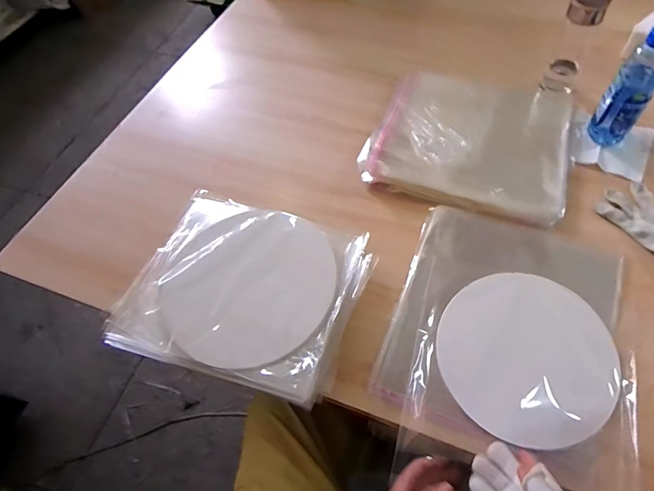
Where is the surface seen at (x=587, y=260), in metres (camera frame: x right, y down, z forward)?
(0.411, 0.024, 0.593)

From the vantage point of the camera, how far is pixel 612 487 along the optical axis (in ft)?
1.442

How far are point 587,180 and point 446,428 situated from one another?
1.589 ft

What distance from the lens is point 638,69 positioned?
23.56 inches

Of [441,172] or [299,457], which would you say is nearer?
[299,457]

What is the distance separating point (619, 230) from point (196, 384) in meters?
1.236

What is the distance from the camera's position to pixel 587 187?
0.647m

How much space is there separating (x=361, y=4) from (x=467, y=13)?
0.274 m

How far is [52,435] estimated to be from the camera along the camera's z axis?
1288 millimetres

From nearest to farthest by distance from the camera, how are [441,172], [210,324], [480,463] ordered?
1. [480,463]
2. [210,324]
3. [441,172]

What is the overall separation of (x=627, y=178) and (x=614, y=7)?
1.523ft

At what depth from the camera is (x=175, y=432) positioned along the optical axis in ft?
4.180

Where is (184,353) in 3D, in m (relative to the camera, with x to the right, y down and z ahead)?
(-0.180, 0.139, 0.535)

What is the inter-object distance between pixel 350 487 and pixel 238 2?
1.123 meters

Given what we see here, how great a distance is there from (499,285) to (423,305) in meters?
0.120

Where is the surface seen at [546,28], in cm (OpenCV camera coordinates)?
(52.1, -51.4, 90.3)

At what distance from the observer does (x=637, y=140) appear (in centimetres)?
69.1

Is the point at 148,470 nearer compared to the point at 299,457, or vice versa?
the point at 299,457

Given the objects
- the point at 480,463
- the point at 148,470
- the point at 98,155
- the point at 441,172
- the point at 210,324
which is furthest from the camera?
the point at 148,470

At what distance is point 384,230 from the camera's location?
672mm

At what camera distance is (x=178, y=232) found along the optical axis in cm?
63.8

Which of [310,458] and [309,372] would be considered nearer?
[309,372]

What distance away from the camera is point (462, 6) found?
993 millimetres
